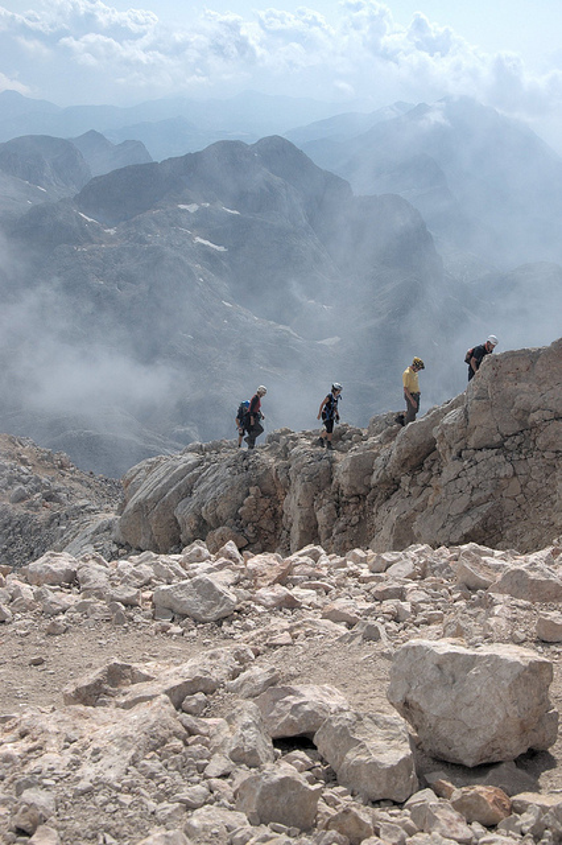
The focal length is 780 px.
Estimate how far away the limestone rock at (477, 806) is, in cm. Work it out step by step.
Edges: (450, 803), (511, 803)
Real span ≈ 29.6 cm
Apparent span = 511 - 450 = 61 px
Depth = focal length · real span / apparent span = 780 · 29.6 / 61 = 378.5 cm
